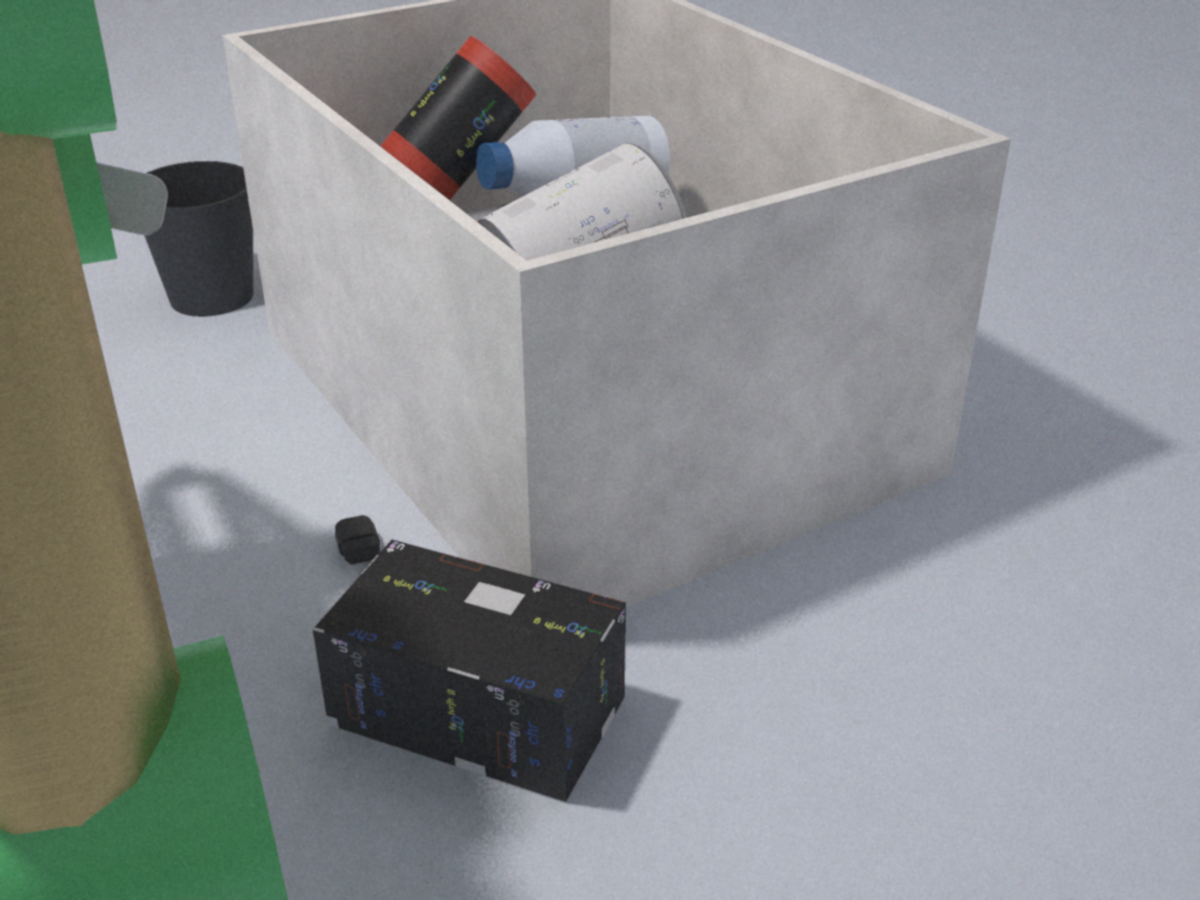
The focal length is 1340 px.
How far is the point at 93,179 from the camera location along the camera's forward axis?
0.452 meters

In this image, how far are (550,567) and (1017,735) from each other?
0.246 metres

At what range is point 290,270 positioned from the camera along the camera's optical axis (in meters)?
0.896

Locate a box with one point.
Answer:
(474, 666)

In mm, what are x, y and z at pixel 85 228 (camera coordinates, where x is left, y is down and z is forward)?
(178, -76, 462)

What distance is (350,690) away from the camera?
64.0cm

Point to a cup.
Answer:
(205, 238)

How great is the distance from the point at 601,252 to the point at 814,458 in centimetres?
21.7

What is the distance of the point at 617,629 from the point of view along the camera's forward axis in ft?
2.096

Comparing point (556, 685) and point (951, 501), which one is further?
point (951, 501)

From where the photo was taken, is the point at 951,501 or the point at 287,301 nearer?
the point at 951,501

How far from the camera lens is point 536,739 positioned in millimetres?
606

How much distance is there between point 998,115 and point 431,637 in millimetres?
987

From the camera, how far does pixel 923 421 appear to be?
2.620ft

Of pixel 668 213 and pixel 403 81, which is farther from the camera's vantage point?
pixel 403 81

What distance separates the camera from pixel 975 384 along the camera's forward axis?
0.930 metres

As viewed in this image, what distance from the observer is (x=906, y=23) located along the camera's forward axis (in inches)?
64.07

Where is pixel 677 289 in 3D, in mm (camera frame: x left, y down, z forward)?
(-37, -77, 642)
